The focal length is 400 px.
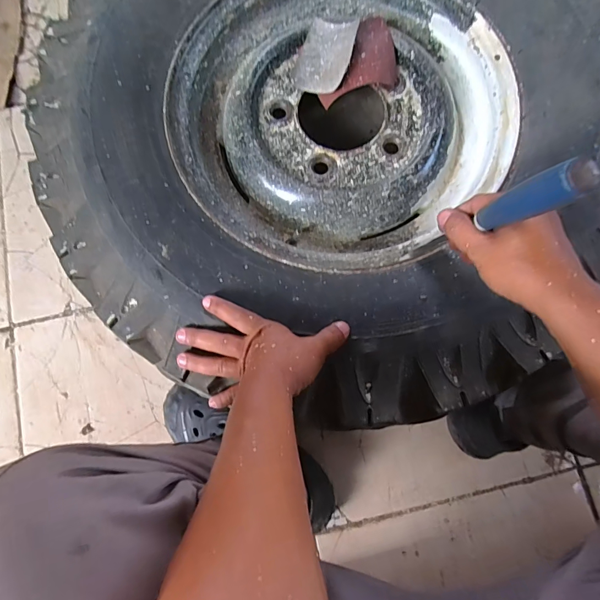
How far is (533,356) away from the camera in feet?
1.40

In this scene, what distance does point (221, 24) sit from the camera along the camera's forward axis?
1.775ft

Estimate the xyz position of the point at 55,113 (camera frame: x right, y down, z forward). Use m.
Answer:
(-0.294, -0.224, 0.480)

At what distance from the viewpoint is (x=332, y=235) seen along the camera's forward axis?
520 millimetres

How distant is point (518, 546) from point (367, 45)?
0.72 m

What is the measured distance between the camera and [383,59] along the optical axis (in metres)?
0.52

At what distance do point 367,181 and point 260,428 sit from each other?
1.190 feet

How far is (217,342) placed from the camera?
40.5cm

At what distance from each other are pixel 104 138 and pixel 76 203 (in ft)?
0.27

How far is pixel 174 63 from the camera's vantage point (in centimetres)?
51.3

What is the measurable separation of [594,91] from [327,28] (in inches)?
13.20

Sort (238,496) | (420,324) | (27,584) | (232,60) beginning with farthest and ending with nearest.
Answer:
1. (232,60)
2. (420,324)
3. (238,496)
4. (27,584)

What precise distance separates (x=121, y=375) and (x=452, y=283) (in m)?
0.50

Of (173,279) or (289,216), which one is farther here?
(289,216)

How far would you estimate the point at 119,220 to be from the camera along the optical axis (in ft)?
1.44

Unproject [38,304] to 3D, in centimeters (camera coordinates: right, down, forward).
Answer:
(-41.9, 0.7, 63.9)

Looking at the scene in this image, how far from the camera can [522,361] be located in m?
0.43

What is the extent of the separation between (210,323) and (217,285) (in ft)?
0.14

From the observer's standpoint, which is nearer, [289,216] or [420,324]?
[420,324]

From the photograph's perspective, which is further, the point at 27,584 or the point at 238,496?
the point at 238,496

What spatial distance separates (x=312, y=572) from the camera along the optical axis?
0.660 ft

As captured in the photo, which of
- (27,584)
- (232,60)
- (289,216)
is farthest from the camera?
(232,60)

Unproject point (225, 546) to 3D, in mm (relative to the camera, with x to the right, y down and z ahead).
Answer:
(-35, 116, 187)
